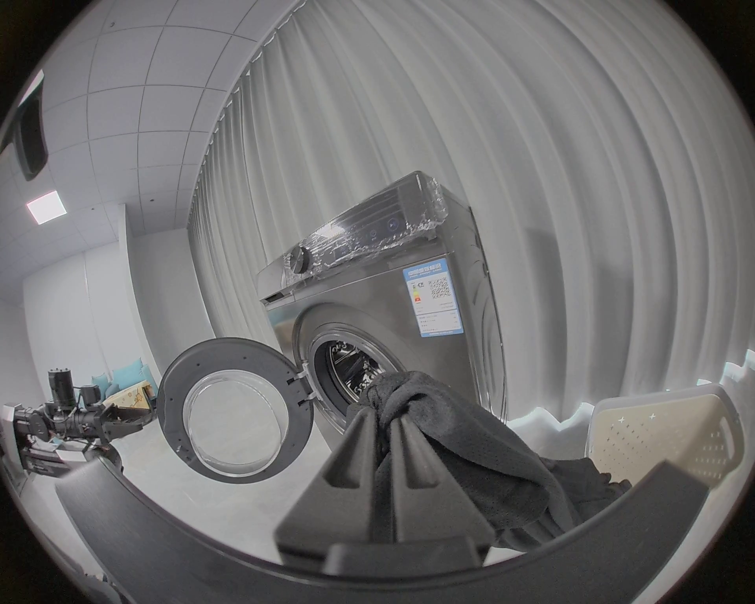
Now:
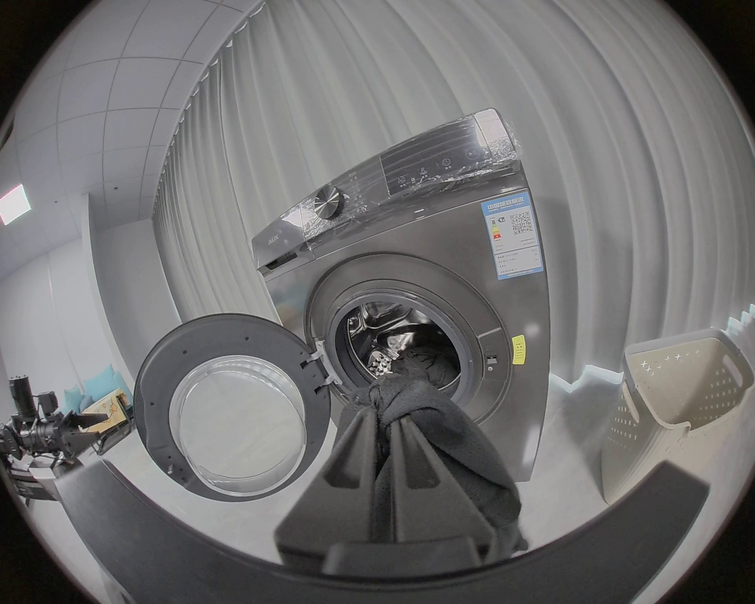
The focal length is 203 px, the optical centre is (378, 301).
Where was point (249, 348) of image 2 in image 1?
[246, 366]
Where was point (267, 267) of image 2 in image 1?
[265, 300]
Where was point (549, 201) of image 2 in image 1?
[537, 233]
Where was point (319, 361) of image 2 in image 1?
[304, 379]
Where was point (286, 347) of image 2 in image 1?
[275, 366]
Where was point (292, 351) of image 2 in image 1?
[280, 370]
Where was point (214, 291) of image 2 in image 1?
[240, 304]
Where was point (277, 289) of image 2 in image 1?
[273, 318]
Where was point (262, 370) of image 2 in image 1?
[255, 383]
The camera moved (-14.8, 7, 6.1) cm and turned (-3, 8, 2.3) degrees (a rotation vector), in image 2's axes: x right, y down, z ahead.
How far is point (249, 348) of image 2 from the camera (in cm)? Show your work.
Match in image 1: (246, 366)
Lens distortion: too large to triangulate
Depth ≈ 38.4 cm
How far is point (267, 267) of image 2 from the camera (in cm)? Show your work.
Match in image 1: (265, 300)
Lens distortion: too large to triangulate
Depth ≈ 47.7 cm
